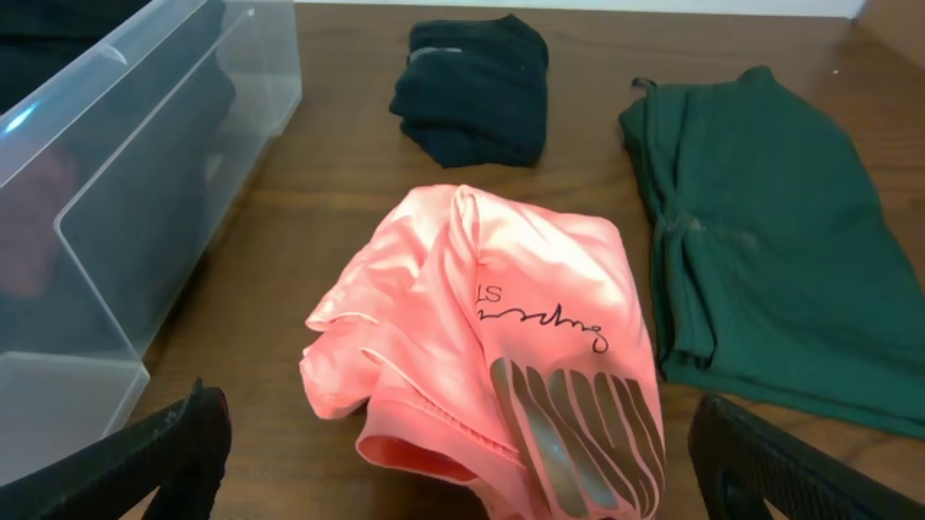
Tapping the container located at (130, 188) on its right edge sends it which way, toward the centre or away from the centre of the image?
away from the centre
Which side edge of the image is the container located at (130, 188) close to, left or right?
left
